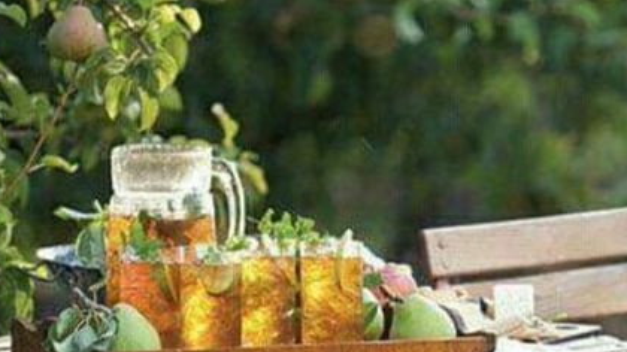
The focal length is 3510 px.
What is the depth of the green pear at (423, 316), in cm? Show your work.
Endpoints: (389, 327), (456, 327)
Physical span ≈ 9.2 cm
Span in pixels = 456 − 389 = 67 px
Distance = focal length × physical span ÷ span in pixels = 3510 × 9.2 ÷ 67 = 482.0 cm
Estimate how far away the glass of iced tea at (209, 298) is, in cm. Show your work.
Endpoints: (207, 246), (208, 350)
Physical span ≈ 14.0 cm
Span in pixels = √((208 − 207)² + (350 − 246)²) = 104 px
Distance = focal length × physical span ÷ span in pixels = 3510 × 14.0 ÷ 104 = 472.5 cm
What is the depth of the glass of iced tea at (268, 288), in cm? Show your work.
Endpoints: (267, 240), (267, 348)
Physical span ≈ 14.5 cm
Span in pixels = 348 − 240 = 108 px
Distance = focal length × physical span ÷ span in pixels = 3510 × 14.5 ÷ 108 = 471.2 cm
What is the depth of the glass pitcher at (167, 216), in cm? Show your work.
Endpoints: (146, 141), (146, 310)
Physical span ≈ 24.1 cm
Span in pixels = 310 − 141 = 169 px
Distance = focal length × physical span ÷ span in pixels = 3510 × 24.1 ÷ 169 = 500.5 cm
